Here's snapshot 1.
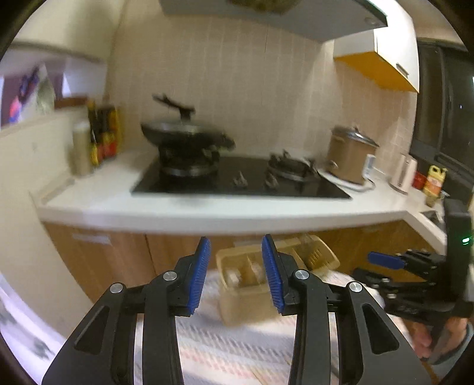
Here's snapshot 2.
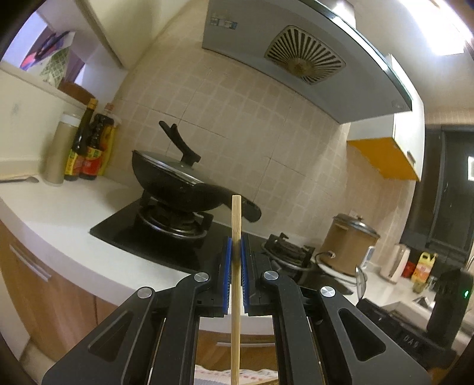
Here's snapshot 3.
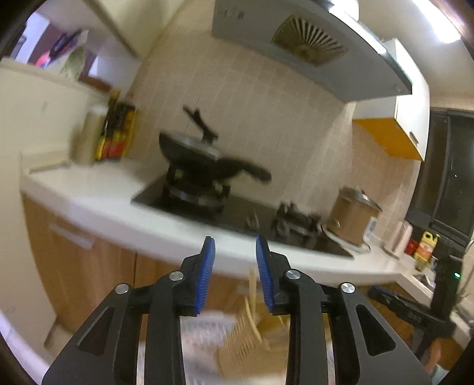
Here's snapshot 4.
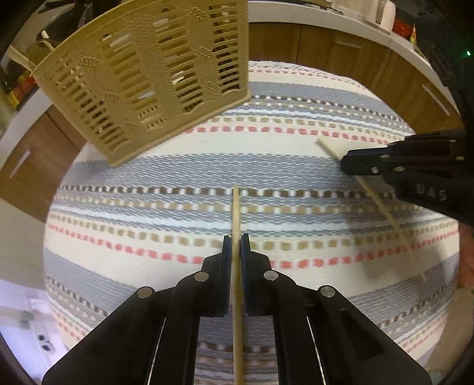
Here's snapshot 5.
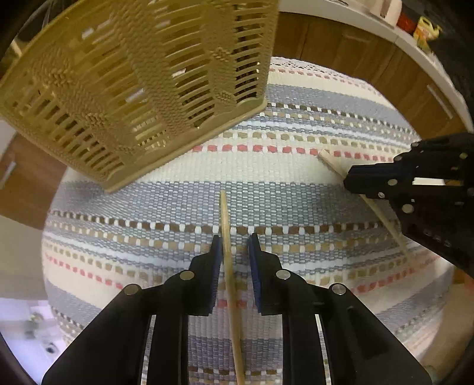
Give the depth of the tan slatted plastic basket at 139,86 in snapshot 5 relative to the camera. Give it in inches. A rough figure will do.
approx. 3 inches
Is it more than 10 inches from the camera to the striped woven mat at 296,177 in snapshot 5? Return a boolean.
false
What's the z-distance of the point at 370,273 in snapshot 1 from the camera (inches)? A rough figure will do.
approx. 6 inches
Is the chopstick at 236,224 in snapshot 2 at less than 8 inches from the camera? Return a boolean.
true
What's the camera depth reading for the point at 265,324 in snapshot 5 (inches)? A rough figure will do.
approx. 4 inches
